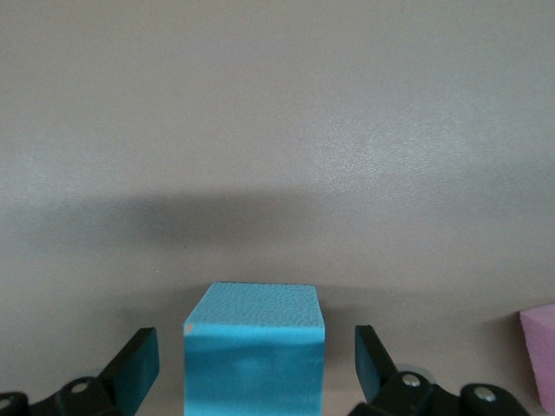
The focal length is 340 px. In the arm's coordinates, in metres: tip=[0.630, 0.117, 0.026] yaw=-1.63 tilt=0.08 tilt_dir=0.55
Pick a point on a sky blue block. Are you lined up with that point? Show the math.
Sky blue block: pixel (254, 347)
Going straight down, the gripper lands at: (257, 331)
Offset right in the image: about 0.002 m
Offset up in the image: about 0.005 m, ignoring height (the point only appears below the landing spot because of the viewpoint)
Image right, in the arm's axes = (cos(yaw), sin(yaw)) = (cos(-1.63), sin(-1.63)) = (-0.059, -0.998)
Image up, in the arm's axes = (-sin(yaw), cos(yaw)) = (0.998, -0.059)
Move = offset right * image right + offset up * image up = 0.002 * (-0.059, -0.998) + 0.005 * (0.998, -0.059) = (0.005, -0.002) m
New position = tip + move = (0.630, 0.117) + (0.005, -0.002) = (0.635, 0.115) m
Distance to move = sqrt(0.005^2 + (-0.002)^2) = 0.005 m
Lined up (within 0.02 m)? 0.005 < 0.02, so yes
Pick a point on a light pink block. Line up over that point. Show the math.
Light pink block: pixel (539, 351)
Going straight down, the gripper lands at: (257, 331)
Offset right in the image: about 0.148 m
Offset up in the image: about -0.017 m
Image right, in the arm's axes = (cos(yaw), sin(yaw)) = (cos(-1.63), sin(-1.63)) = (-0.059, -0.998)
Image up, in the arm's axes = (-sin(yaw), cos(yaw)) = (0.998, -0.059)
Move = offset right * image right + offset up * image up = 0.148 * (-0.059, -0.998) + (-0.017) * (0.998, -0.059) = (-0.026, -0.147) m
New position = tip + move = (0.630, 0.117) + (-0.026, -0.147) = (0.604, -0.030) m
Distance to move = sqrt((-0.026)^2 + (-0.147)^2) = 0.149 m
Lined up already (within 0.02 m)? 0.149 >= 0.02, so no
